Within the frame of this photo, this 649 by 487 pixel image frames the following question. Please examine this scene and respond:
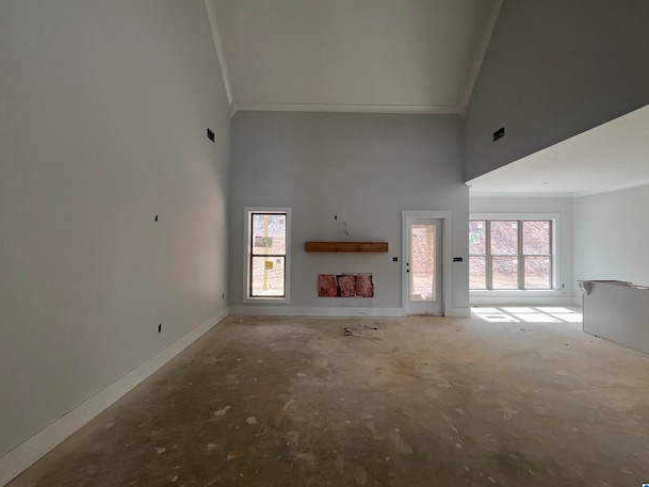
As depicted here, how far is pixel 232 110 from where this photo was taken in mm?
5499

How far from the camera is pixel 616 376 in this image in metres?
3.03

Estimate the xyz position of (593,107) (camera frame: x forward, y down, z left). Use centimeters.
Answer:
(270, -133, -261)

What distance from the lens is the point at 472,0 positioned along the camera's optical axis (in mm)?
4159

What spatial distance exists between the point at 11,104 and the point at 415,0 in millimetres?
4970

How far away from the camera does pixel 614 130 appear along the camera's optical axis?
2.76 metres

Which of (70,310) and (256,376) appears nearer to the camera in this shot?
(70,310)

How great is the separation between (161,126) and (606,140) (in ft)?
16.1

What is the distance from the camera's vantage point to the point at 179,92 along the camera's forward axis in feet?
11.7

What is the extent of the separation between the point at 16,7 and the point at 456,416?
4.07m

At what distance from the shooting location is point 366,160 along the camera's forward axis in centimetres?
560

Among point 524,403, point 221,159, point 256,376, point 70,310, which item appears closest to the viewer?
point 70,310

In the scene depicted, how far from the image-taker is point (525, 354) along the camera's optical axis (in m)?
3.65

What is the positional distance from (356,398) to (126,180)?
290 cm

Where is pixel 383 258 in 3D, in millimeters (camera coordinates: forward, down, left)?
(5596, 290, -1163)

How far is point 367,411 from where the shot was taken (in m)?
2.34

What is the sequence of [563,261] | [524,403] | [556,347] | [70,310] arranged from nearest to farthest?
[70,310], [524,403], [556,347], [563,261]

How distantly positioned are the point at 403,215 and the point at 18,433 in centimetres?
540

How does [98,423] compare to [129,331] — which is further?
[129,331]

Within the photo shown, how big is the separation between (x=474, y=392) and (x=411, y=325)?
7.67 ft

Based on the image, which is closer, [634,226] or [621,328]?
[621,328]

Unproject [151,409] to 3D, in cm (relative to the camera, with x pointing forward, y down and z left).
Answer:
(240, 138, 143)

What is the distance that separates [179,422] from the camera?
2214mm
